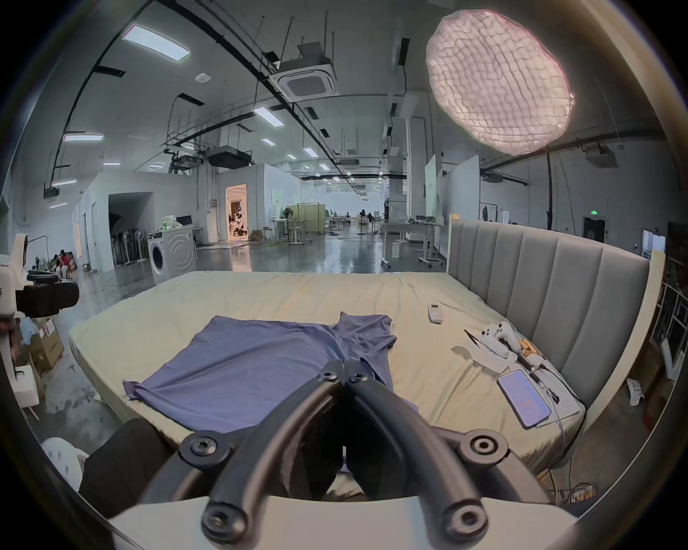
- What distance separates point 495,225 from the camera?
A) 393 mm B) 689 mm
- B
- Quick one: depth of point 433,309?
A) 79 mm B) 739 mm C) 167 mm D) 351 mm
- B
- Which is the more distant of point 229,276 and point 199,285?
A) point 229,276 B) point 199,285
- A
